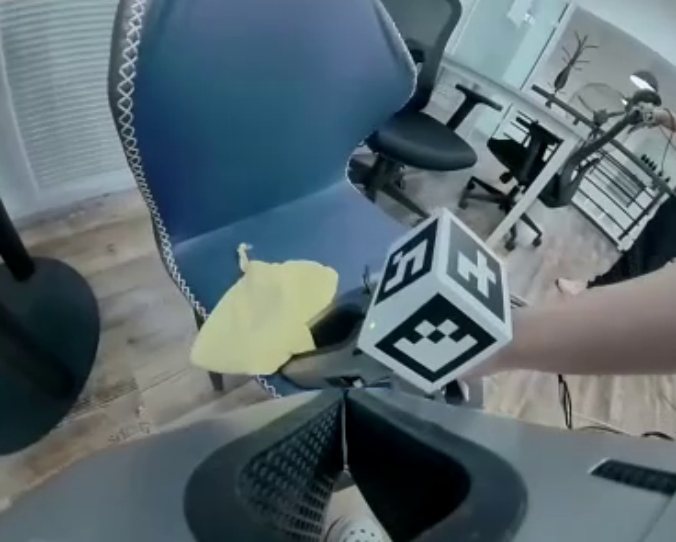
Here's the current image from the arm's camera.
### please estimate depth for the cloth located at x=269, y=311
Tell me briefly.
Roughly 27.2 cm from the viewpoint.

### What's the z-distance of the surface at x=461, y=289 from the camera? Tell me briefly.
It's about 13.3 cm away.

### What depth would a depth sensor at the camera report for the surface at x=149, y=370? Tell me briefly.
I'd say 57.0 cm.

